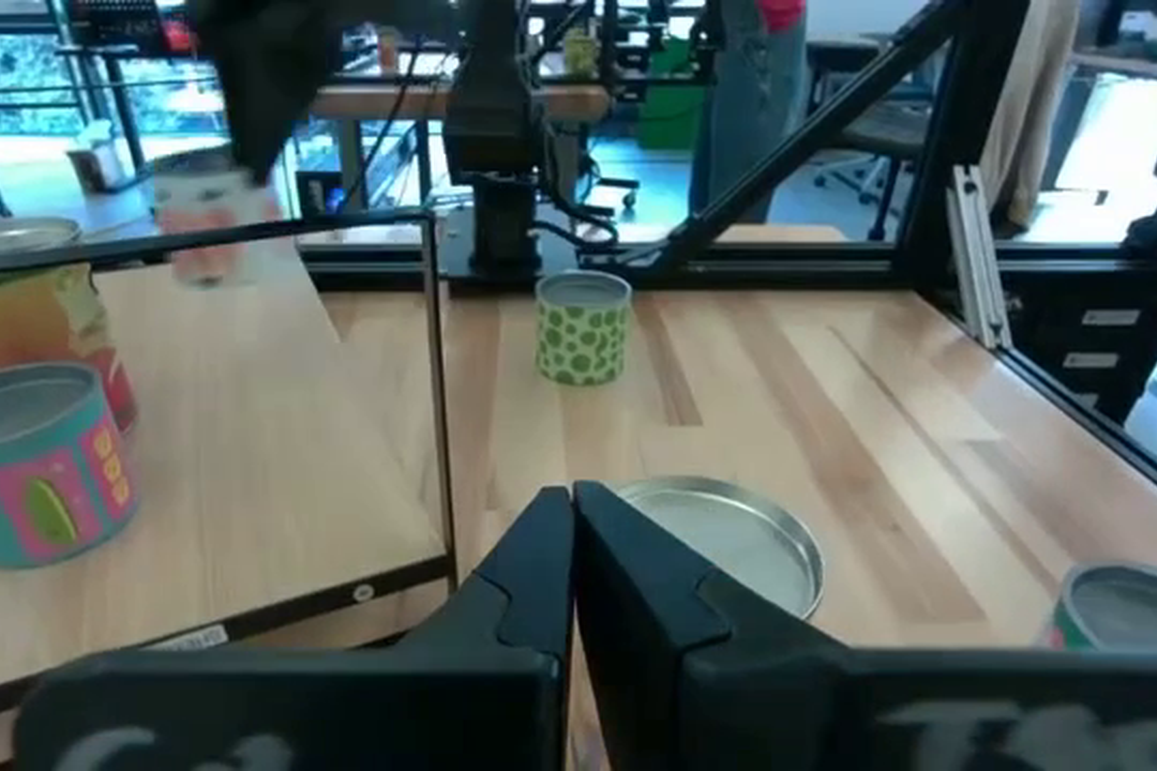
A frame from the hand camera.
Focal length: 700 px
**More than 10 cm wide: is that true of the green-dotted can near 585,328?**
No

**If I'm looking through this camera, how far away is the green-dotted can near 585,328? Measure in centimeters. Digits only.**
45

